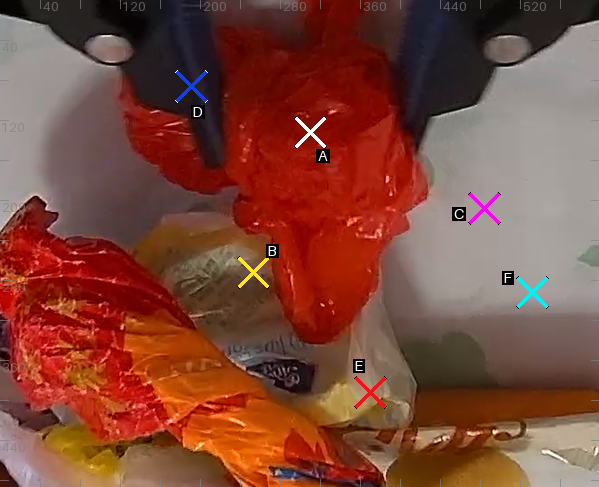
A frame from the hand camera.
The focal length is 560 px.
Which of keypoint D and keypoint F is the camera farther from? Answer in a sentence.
It would be keypoint F.
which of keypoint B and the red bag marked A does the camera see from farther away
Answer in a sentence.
I think keypoint B.
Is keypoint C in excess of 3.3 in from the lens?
Yep.
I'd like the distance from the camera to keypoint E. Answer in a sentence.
The depth is 4.9 in.
